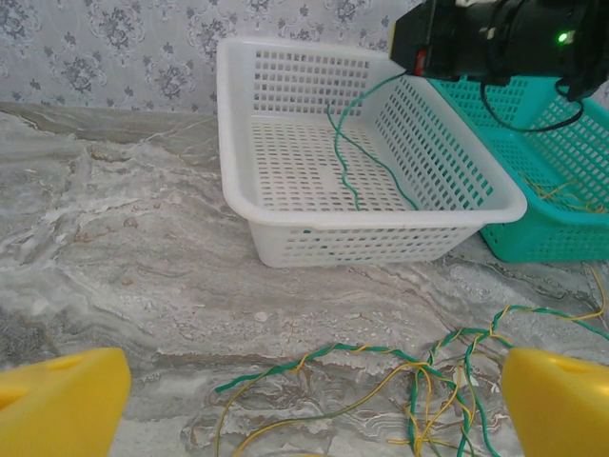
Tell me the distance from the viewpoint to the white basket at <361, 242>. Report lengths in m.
It's 0.323 metres away.
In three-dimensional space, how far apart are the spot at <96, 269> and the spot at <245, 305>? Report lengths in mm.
It's about 136 millimetres.
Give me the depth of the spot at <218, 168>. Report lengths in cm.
The camera is 45.6 centimetres from the spot at <218, 168>.
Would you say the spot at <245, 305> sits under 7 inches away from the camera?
No
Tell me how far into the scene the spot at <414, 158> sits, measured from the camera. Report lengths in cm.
It's roughly 46.5 centimetres from the lens.
